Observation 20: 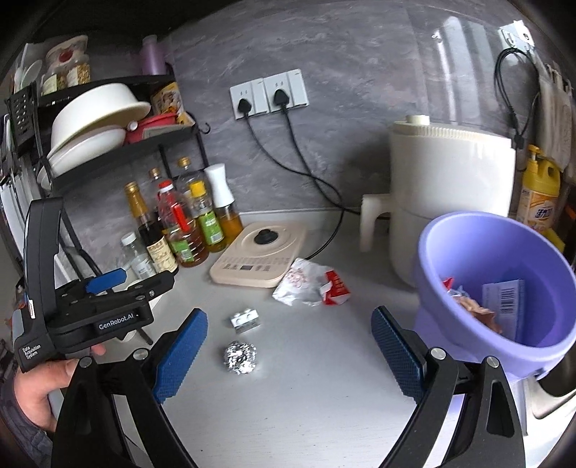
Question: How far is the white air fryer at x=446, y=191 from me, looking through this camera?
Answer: 21.4 cm.

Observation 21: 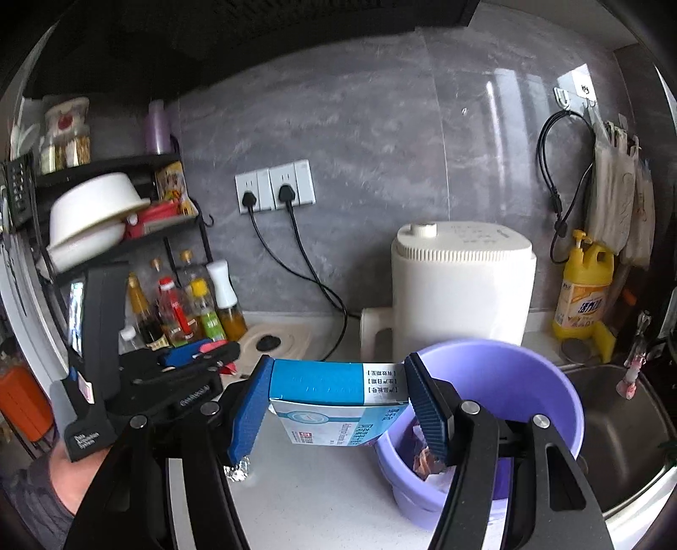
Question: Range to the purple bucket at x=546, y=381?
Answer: 18.7 cm.

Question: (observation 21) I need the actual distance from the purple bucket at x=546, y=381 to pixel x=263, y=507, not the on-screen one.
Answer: 36.2 cm.

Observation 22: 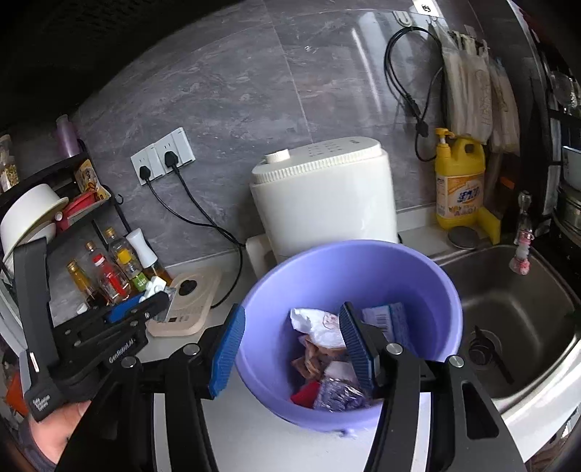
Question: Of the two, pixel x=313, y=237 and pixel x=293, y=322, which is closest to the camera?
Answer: Pixel x=293, y=322.

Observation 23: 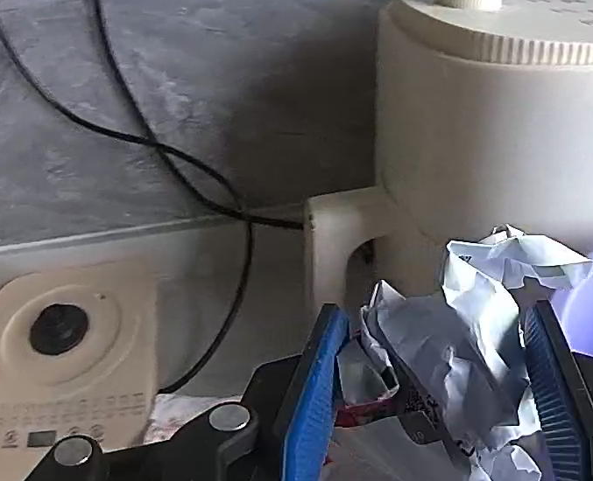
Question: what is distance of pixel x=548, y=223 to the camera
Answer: 25.3 cm.

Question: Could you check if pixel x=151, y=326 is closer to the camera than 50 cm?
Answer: Yes.

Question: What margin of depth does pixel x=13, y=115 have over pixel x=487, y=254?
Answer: 29.4 cm.

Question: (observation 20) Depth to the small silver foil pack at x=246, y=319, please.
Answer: 32.4 cm.

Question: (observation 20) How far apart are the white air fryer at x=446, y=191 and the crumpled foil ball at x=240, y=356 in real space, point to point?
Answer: 33.2 cm.

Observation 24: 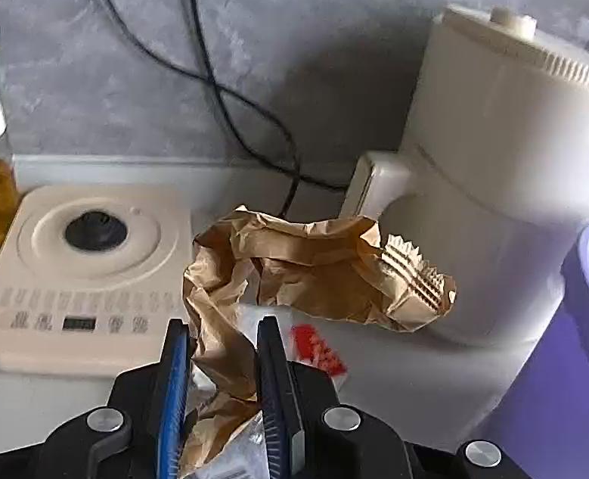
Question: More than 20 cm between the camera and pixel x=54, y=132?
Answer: Yes.

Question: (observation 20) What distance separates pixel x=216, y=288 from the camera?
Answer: 42.4 cm.

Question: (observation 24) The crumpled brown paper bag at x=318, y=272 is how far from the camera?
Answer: 13.0 cm.

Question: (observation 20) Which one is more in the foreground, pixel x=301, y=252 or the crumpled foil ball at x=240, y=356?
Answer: The crumpled foil ball at x=240, y=356.

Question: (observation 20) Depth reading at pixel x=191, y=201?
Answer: 48.4 cm.

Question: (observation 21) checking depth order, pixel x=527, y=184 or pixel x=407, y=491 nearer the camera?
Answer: Pixel x=407, y=491.

